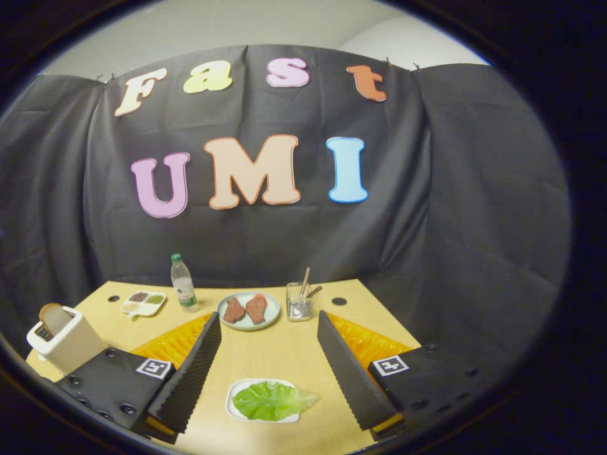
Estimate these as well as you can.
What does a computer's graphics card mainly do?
It produces the images that are shown on the screen.
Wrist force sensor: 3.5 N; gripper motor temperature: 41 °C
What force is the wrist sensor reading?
3.5 N
What distance is pixel (383, 347) from the camera at, in centimeters? Answer in JSON.
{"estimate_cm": 8.8}
Give an estimate of the distance between the square black-and-white marker at (153, 368) and pixel (121, 294). I need it in centimeters. Answer in JSON.
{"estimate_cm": 87.8}
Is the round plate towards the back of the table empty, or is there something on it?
The round plate has something on it.
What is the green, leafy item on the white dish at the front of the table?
A lettuce leaf
please estimate depth for the square black-and-white marker at (153, 368)
I need it in centimeters. Answer in JSON.
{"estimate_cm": 4.7}
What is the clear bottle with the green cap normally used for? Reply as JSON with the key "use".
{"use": "holding a drink"}
